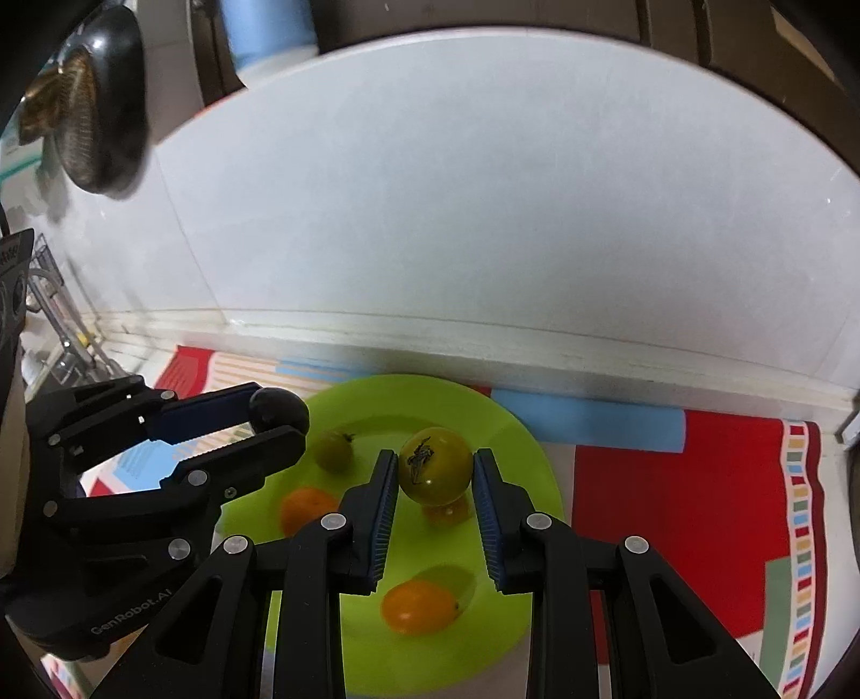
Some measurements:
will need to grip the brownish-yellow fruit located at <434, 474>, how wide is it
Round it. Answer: 3 cm
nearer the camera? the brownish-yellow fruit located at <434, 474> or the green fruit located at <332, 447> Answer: the brownish-yellow fruit
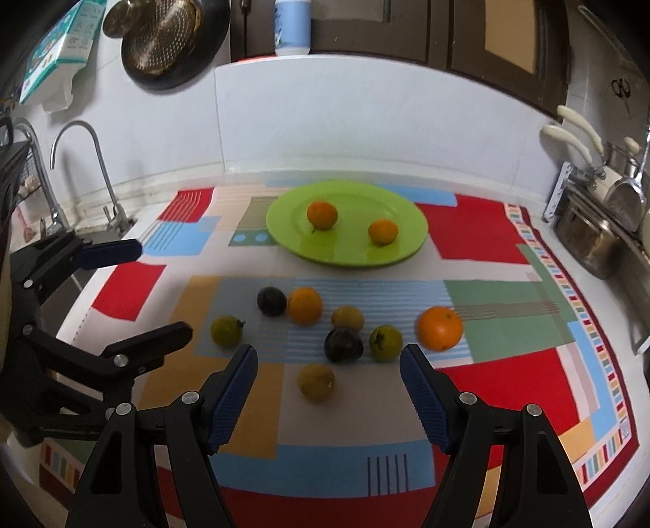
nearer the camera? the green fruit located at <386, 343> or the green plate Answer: the green fruit
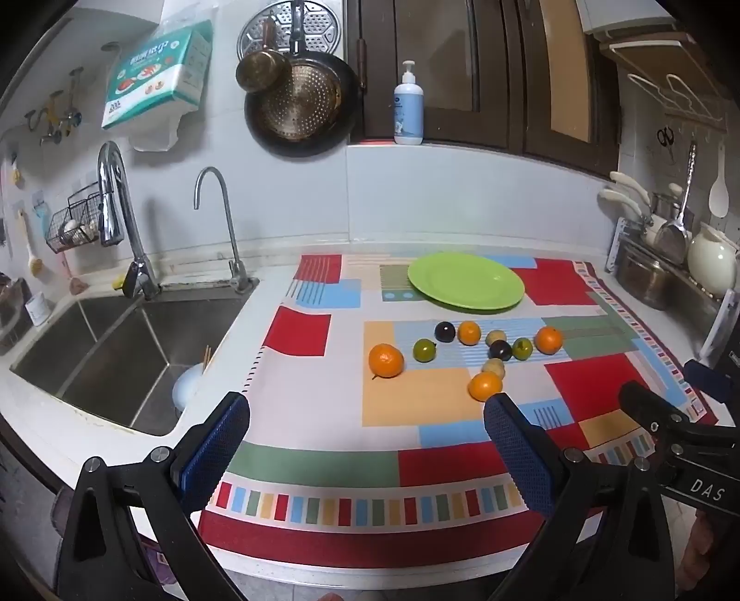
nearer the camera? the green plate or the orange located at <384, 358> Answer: the orange
